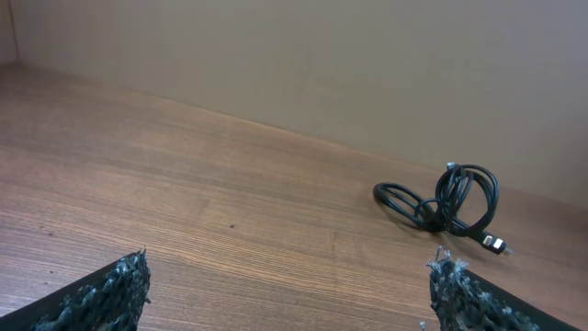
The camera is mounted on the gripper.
### Give me the range from the camera to point column 365, row 146.
Its depth is about 63.7 cm.

### Could you work out the distance between point column 391, row 261 and point column 253, row 176?
My estimate is 22.3 cm.

### the depth at point column 185, row 202?
I'd estimate 36.0 cm.

